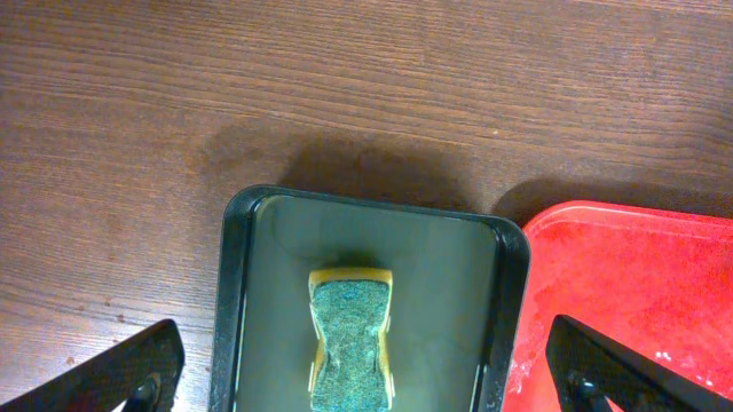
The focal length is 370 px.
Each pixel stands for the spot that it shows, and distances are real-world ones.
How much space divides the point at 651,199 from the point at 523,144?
0.326 ft

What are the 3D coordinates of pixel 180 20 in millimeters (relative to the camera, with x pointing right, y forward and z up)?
(-132, 260, 132)

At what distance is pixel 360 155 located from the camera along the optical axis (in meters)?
0.26

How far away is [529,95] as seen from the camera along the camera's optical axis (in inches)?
10.17

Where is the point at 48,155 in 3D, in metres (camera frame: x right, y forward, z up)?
(-0.234, 0.269, 0.038)

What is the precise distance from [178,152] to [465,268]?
222 mm

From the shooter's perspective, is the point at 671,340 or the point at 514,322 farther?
the point at 671,340

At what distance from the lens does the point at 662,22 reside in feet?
0.83

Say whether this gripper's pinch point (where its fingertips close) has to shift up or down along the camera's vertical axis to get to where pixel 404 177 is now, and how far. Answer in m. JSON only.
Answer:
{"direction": "up", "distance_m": 0.054}

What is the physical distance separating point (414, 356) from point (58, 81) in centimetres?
32.5

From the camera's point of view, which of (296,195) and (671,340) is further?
(671,340)

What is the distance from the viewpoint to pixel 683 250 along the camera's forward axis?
26.2 centimetres

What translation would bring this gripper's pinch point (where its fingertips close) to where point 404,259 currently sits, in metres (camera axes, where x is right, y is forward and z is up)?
(0.027, 0.170, -0.003)

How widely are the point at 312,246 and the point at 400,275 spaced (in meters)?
0.07

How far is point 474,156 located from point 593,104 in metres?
0.09

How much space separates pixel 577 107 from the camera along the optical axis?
0.26m

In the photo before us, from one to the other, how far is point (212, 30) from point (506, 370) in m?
0.30

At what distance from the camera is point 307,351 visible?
27.2 centimetres

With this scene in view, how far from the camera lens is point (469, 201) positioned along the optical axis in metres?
0.27

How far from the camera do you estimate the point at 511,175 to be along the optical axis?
0.863 ft

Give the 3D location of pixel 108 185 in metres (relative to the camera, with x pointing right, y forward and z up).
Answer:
(-0.190, 0.270, 0.015)

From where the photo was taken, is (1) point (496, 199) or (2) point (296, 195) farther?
(1) point (496, 199)

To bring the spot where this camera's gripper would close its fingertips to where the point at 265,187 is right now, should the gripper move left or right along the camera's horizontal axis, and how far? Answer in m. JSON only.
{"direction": "left", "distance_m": 0.061}

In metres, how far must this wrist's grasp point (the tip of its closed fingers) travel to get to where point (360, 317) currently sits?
0.15

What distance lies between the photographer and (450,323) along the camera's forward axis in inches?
10.54
